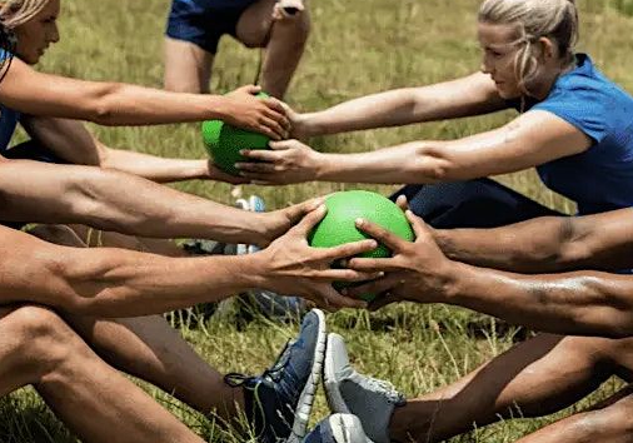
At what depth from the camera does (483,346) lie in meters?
6.22

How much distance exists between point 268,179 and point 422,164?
2.53 feet

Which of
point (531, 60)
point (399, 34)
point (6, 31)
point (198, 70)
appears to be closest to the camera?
point (6, 31)

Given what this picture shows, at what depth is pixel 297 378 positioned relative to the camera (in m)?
4.88

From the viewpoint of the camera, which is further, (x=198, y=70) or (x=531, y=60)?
(x=198, y=70)

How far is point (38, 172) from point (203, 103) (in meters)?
0.90

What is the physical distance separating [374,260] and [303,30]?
167 inches

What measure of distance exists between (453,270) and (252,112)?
185cm

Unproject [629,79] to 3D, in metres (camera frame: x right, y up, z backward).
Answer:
(2.64, 1.20, -11.57)

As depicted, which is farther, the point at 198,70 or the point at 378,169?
the point at 198,70

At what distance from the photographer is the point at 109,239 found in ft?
19.5

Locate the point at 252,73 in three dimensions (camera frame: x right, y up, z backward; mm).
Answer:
(-505, 1162, -10661)

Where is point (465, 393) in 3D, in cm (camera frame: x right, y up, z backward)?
(55, -64, -509)

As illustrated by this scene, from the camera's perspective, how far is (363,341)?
20.0 ft

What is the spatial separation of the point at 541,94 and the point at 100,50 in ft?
20.0

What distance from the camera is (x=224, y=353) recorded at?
5875mm

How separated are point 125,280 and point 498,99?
2723 millimetres

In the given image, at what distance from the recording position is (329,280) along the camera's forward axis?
4480 mm

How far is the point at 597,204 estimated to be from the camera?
5.84 m

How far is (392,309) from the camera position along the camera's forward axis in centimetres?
645

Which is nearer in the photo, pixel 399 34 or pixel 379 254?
pixel 379 254

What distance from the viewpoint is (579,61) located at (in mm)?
5921

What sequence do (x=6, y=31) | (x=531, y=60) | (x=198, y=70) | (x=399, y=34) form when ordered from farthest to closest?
(x=399, y=34) → (x=198, y=70) → (x=531, y=60) → (x=6, y=31)
